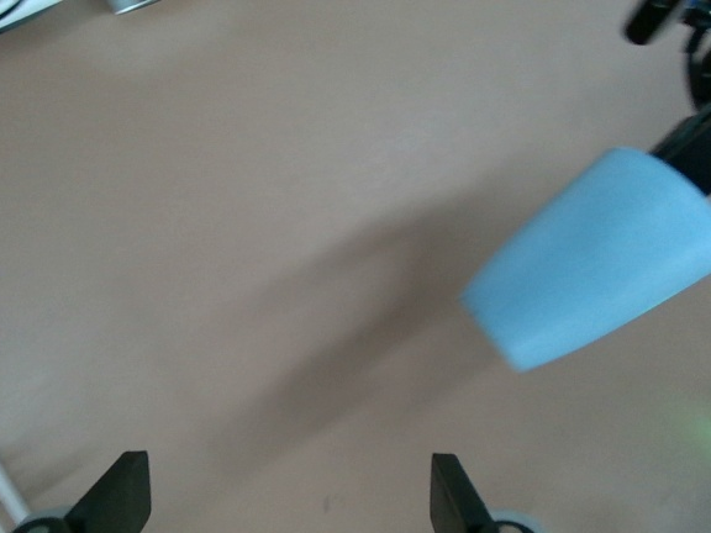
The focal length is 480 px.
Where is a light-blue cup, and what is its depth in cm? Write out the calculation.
Pixel: (621, 241)
Edge pixels: (547, 205), (637, 316)
Apparent span = sqrt((637 - 547)^2 + (316 - 205)^2) = 143 px
Actual span: about 7.3 cm
Distance from the camera = focal length * actual span / apparent span = 480 * 7.3 / 143 = 24.5 cm
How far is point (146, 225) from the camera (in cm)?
56.9
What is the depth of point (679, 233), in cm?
21.8
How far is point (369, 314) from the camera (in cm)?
61.5
